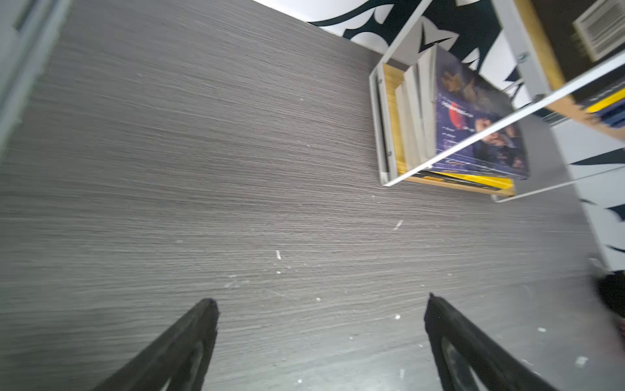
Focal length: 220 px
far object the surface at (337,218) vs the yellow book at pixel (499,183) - The yellow book at pixel (499,183)
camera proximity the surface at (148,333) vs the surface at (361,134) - The surface at (148,333)
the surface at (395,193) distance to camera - 35.0 centimetres
